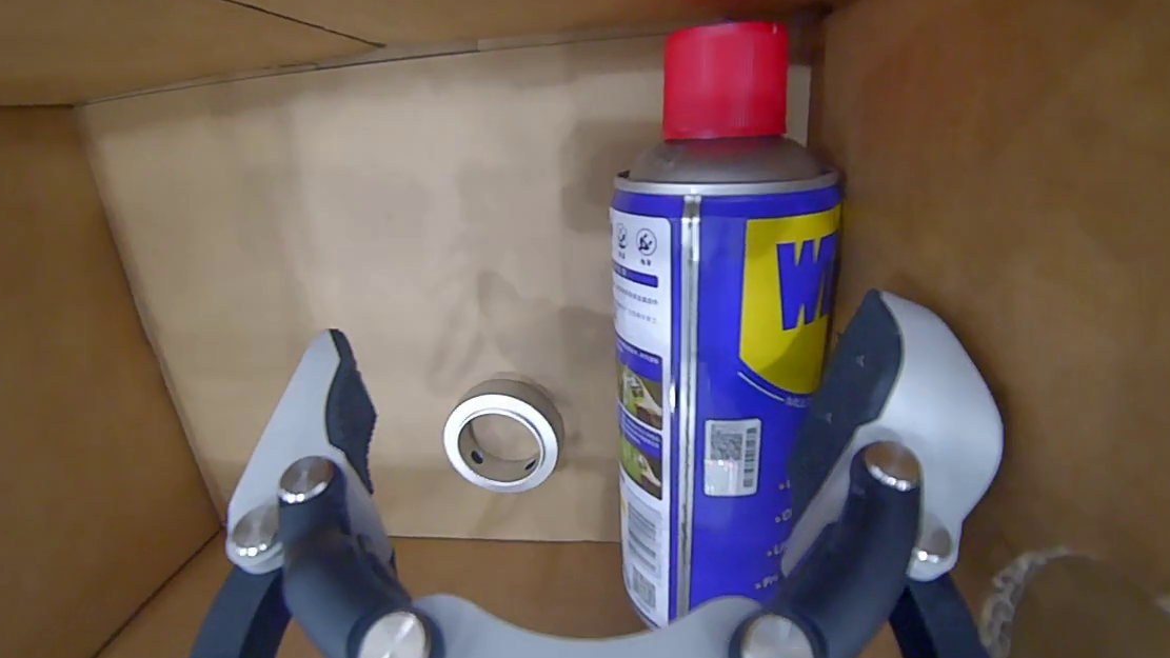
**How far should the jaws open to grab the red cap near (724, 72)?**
About 32 mm.

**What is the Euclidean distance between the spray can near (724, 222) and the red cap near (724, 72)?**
About 40 mm.

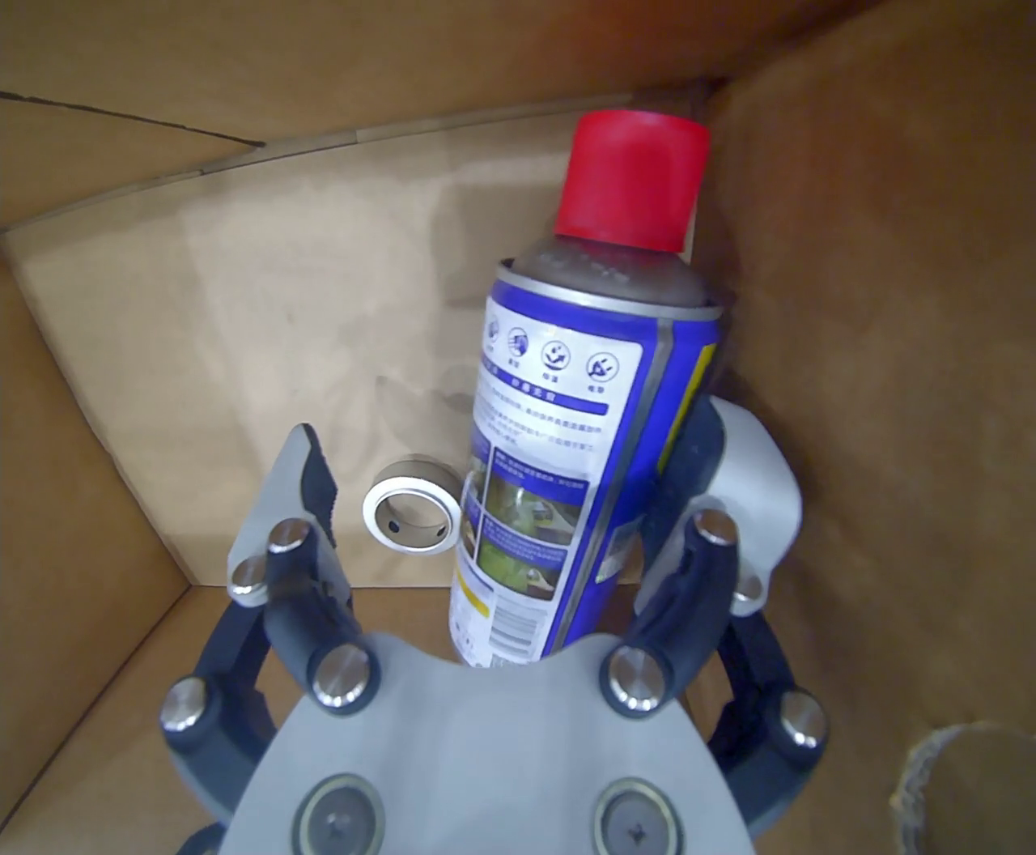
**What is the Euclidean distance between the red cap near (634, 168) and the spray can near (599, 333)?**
About 41 mm.

